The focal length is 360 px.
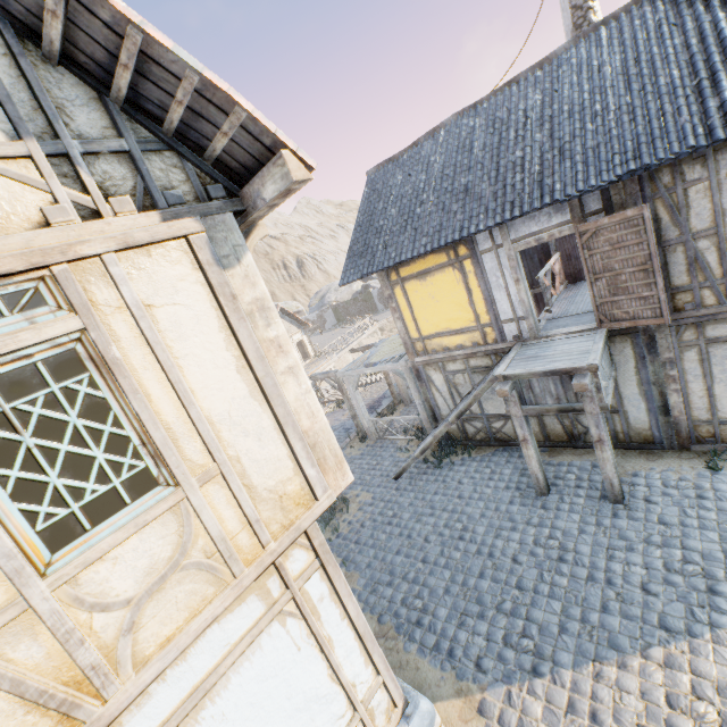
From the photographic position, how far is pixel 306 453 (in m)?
3.63

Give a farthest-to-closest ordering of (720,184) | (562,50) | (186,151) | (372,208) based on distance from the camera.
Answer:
(372,208), (562,50), (720,184), (186,151)

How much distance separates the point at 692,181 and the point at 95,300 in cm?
856

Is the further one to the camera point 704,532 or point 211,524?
point 704,532

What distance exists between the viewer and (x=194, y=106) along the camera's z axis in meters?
2.83

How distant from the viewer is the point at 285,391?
3.58 meters

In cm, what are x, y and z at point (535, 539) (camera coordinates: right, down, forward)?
(341, 348, 720)

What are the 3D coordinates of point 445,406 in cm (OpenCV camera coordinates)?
(250, 129, 1102)

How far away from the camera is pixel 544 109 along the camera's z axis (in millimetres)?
7934

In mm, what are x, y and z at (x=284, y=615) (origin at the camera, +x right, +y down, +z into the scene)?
(-775, 2470, 3568)

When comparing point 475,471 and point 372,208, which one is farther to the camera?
point 372,208

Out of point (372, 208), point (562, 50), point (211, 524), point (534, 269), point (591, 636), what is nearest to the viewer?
point (211, 524)

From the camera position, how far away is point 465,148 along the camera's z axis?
923 centimetres

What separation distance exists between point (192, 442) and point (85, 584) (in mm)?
1088

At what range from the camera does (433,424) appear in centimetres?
1158

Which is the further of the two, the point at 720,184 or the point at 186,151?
the point at 720,184

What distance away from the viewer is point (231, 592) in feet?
9.85

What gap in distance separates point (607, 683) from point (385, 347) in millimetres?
10325

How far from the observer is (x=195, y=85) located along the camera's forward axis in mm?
2666

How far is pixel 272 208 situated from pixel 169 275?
1.20 meters

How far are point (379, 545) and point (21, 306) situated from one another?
8.30 meters

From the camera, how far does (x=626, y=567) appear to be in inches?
238

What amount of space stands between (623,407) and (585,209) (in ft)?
14.4
